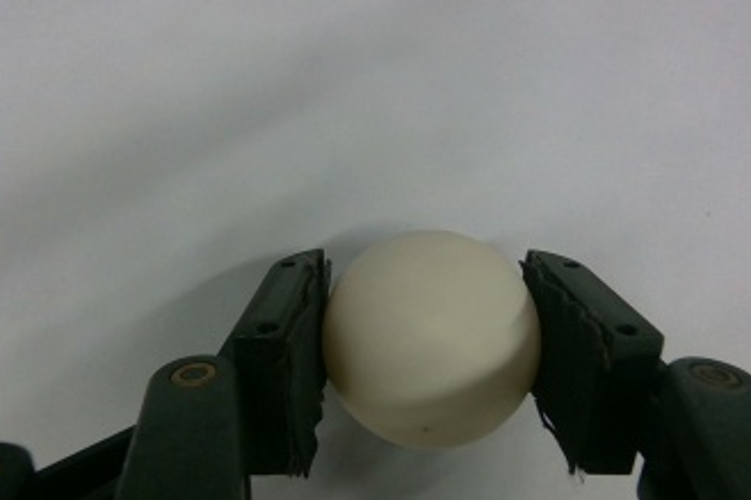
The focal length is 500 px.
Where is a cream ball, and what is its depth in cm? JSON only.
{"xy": [428, 336], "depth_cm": 7.6}
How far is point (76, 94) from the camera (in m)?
0.114
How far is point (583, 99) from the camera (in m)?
0.122
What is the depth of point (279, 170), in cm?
11.5
